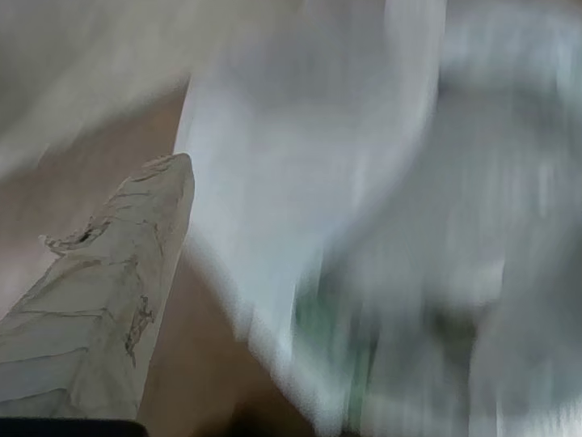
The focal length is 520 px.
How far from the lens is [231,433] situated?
0.67 meters

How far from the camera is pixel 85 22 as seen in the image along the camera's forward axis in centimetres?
60.1

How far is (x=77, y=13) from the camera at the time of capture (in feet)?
1.97

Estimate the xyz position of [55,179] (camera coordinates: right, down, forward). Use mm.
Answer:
(-287, -49, 679)

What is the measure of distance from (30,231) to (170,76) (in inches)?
11.52

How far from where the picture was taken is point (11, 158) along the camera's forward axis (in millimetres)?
687

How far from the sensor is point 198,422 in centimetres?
73.7

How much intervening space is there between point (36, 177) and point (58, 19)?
19.6cm

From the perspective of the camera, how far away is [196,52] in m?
0.57

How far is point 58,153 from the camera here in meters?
0.67

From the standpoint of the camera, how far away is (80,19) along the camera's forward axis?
1.977 ft

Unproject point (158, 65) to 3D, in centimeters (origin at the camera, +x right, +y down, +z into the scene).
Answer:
(-14.4, -16.8, 59.1)

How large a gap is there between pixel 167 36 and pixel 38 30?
16.0cm

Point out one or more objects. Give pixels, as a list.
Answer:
- blurred trash bag [445, 257]
